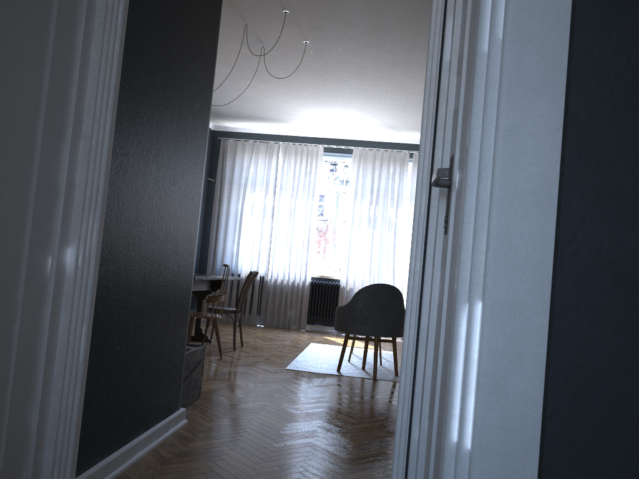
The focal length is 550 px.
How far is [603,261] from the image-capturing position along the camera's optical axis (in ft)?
2.19

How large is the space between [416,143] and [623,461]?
800 centimetres

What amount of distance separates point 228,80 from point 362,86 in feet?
5.19

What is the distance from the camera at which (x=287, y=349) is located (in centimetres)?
598

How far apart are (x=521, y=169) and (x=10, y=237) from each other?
1333 millimetres

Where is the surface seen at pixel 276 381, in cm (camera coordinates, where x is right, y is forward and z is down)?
(-33, 418, 101)

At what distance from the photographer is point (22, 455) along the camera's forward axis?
158cm

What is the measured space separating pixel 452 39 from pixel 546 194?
1.09 m

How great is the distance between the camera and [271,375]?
4.42 m

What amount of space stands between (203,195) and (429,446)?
7518mm

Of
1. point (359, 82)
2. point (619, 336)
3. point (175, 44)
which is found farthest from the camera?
point (359, 82)

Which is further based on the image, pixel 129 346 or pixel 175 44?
pixel 175 44

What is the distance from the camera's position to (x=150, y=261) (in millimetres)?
2304

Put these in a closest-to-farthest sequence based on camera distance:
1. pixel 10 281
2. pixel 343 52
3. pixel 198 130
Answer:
pixel 10 281
pixel 198 130
pixel 343 52

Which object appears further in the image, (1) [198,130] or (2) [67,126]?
(1) [198,130]

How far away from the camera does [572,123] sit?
2.23 ft

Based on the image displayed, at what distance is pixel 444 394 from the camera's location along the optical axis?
1.30 metres

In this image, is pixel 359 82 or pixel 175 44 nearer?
pixel 175 44

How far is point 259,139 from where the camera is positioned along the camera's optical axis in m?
8.61

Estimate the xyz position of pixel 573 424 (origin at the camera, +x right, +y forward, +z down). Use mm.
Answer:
(303, 659, 210)

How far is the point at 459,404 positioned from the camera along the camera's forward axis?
0.67 meters

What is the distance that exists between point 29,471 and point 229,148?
7.21 meters

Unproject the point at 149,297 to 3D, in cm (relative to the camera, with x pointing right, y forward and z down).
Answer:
(-72, 233, 21)
